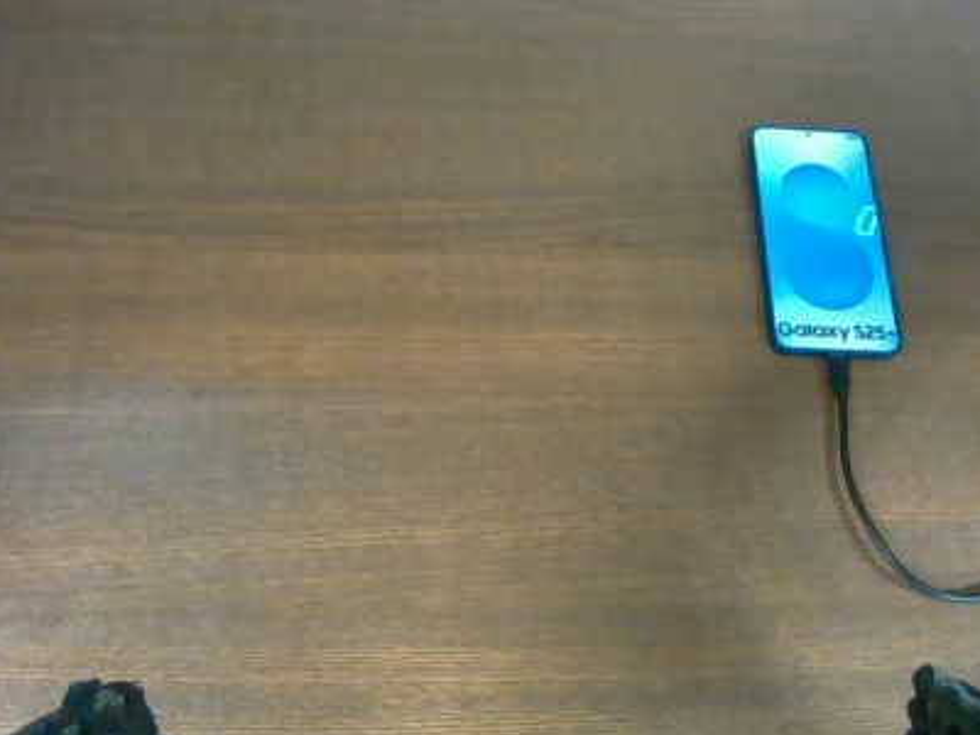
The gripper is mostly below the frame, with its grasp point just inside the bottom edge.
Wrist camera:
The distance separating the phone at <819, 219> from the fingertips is 0.449 meters.
